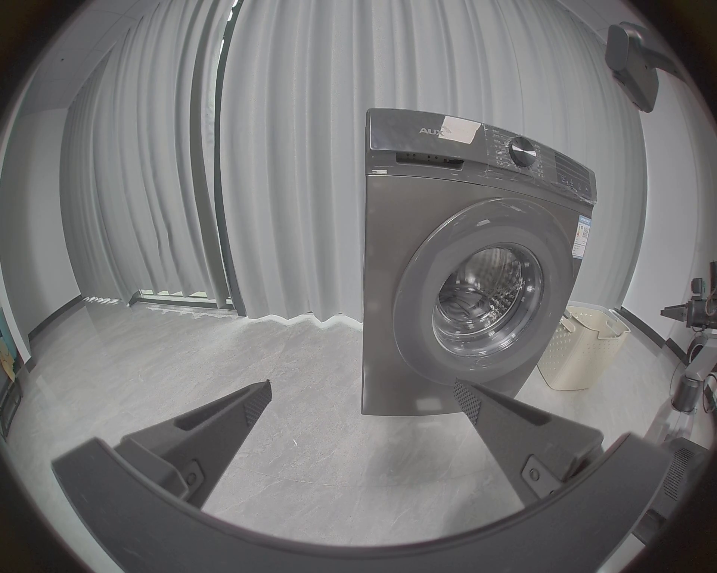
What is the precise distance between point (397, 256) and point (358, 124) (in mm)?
697

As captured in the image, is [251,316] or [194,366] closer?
[194,366]

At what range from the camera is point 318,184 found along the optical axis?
796 millimetres

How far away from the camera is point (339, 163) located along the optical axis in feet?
2.470

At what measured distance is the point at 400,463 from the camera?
1.464ft

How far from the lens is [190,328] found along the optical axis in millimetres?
1016

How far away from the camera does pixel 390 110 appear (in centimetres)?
25.5

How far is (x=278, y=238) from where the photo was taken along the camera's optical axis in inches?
35.50

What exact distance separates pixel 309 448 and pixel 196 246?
3.972 feet

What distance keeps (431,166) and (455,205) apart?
82 millimetres

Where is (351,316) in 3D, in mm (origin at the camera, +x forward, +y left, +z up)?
(1093, 31, -172)

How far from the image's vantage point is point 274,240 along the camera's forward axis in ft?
2.934

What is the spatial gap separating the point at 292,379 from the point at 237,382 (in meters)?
0.246

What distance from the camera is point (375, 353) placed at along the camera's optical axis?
0.463m

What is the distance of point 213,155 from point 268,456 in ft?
4.239

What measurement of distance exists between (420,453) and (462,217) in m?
0.666

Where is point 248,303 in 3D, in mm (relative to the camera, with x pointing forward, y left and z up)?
(1052, 640, -100)

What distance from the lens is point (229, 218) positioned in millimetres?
833

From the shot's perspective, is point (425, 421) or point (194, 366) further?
point (194, 366)

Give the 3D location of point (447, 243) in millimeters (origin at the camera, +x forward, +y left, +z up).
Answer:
(350, -173, 82)

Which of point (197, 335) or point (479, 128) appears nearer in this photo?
point (479, 128)

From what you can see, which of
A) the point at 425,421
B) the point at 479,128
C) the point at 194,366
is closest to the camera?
the point at 479,128

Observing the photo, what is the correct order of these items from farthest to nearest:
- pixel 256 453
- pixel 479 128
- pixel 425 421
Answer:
pixel 425 421 > pixel 256 453 > pixel 479 128
